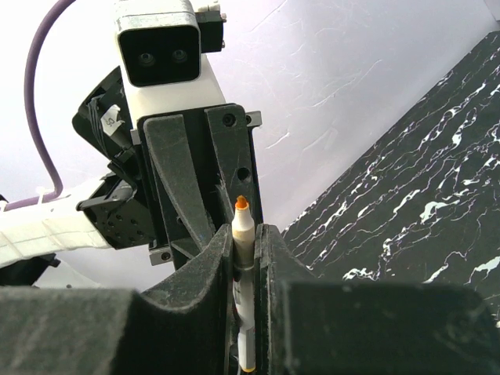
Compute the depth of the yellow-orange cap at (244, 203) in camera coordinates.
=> 12.2 centimeters
